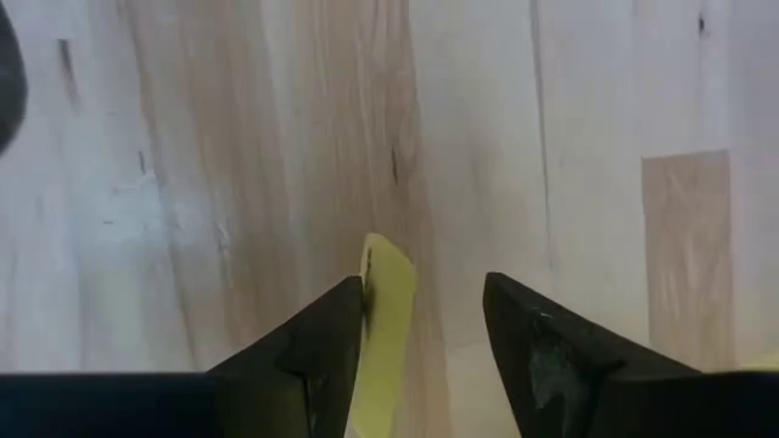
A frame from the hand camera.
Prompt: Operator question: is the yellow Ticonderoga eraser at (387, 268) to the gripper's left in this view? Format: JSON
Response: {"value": true}

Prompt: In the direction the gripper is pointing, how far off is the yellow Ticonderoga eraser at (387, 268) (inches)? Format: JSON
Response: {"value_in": 0.3}

